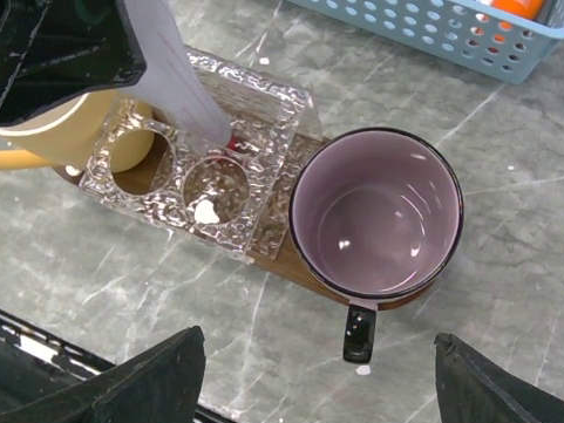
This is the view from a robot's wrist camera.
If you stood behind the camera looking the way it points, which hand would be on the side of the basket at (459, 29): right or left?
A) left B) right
B) right
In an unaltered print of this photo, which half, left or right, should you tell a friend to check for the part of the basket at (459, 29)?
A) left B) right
B) right
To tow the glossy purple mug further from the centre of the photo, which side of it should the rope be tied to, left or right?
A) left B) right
B) right
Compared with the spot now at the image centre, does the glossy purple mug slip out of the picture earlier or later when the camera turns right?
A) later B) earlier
A) later
